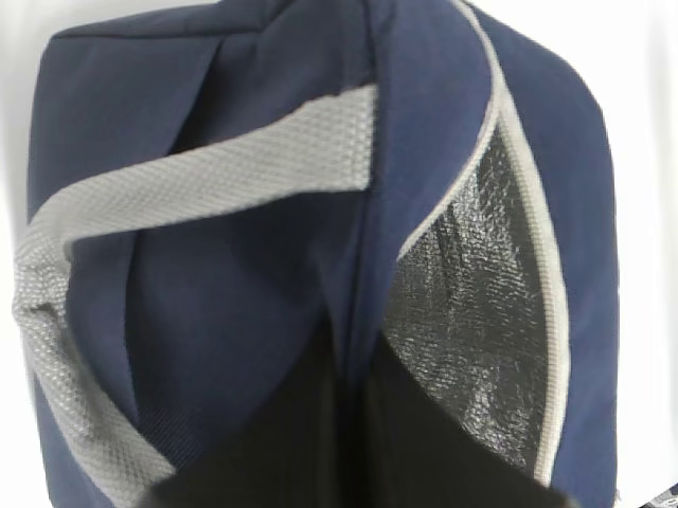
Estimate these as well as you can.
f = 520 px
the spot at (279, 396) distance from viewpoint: 8 cm
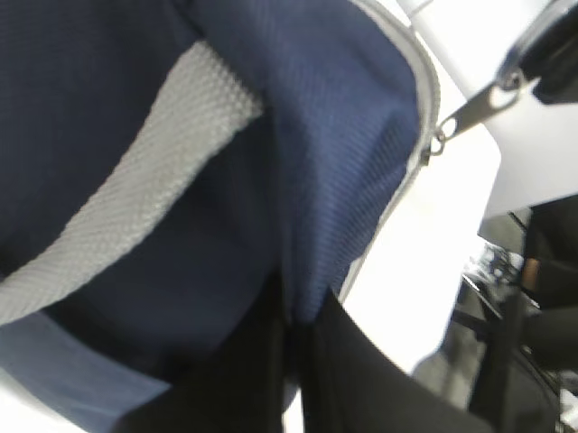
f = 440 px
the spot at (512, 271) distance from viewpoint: 119 cm
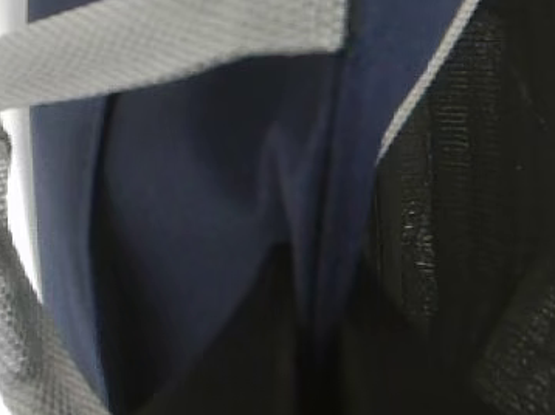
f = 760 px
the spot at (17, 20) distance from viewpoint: 30 cm
